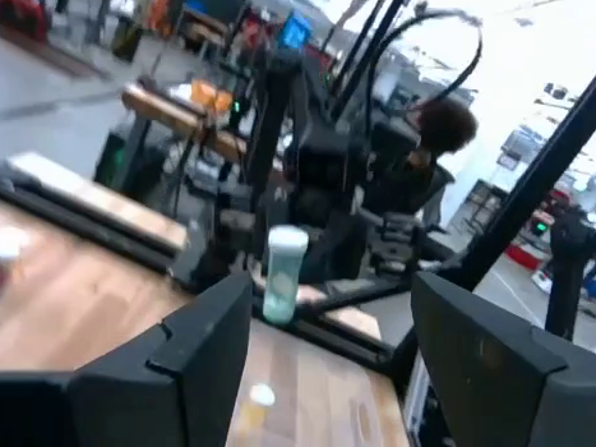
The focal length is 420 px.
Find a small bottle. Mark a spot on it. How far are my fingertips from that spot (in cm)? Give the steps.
Where the fingertips would meet: at (339, 292), depth ≈ 11.0 cm
Small bottle: at (289, 238), depth ≈ 29.7 cm
Forward = object depth - fingertip depth = 29.7 - 11.0 = 18.7 cm
Right of the fingertips ≈ -1.9 cm
Down from the fingertips ≈ -0.6 cm
Straight-line distance = sqrt(forward^2 + right^2 + down^2) = sqrt(18.7^2 + (-1.9)^2 + (-0.6)^2) = 18.8 cm
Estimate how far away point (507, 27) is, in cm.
412.5
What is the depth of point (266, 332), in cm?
64.4
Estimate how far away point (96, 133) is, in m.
3.133
